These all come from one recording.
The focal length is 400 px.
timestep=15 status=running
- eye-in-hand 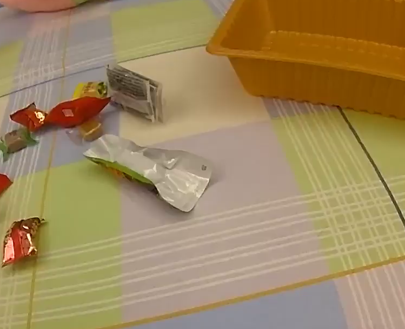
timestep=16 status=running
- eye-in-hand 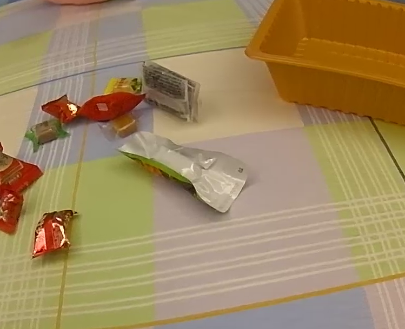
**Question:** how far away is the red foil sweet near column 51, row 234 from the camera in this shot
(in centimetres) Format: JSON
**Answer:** {"value_cm": 30.4}

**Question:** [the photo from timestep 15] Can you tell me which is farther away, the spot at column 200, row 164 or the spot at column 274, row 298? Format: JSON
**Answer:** {"value": "spot at column 200, row 164"}

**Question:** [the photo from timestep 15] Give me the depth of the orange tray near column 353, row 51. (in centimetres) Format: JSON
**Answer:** {"value_cm": 47.4}

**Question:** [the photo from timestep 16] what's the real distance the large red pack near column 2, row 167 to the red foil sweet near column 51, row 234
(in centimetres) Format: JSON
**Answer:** {"value_cm": 9.8}

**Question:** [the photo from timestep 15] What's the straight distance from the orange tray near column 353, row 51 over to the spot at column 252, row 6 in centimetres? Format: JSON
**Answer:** {"value_cm": 13.4}

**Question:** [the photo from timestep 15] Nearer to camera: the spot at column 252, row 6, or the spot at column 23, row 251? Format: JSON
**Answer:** {"value": "spot at column 23, row 251"}

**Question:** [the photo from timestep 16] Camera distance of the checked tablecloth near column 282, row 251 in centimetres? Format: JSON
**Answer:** {"value_cm": 29.1}

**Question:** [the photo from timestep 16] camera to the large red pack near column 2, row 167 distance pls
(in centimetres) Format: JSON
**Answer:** {"value_cm": 35.0}

